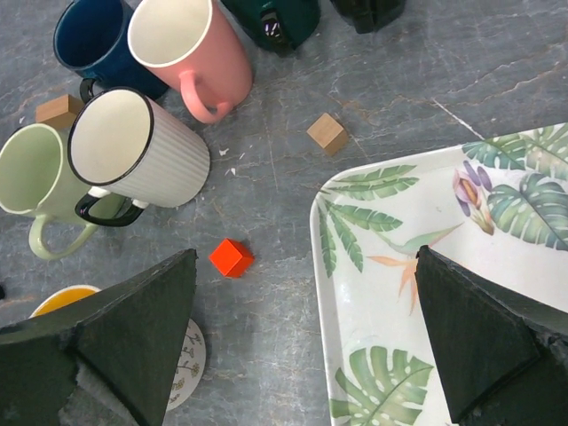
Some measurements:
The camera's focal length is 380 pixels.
1. Does the blue mug at (90, 44) appear on the left or right relative to the tool tip?
Left
2. How far left or right of the fingertips is the handle at (194, 106), in cm?
Left by 9.2 cm
3. Distance the end effector must still advance to draw even with the blue mug at (90, 44), in cm?
31.7 cm
4. fingertips—the tray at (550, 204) distance, in cm?
23.4 cm
5. How much more must the gripper move forward for its fingers to be level with the handle at (194, 106), in cm?
18.5 cm
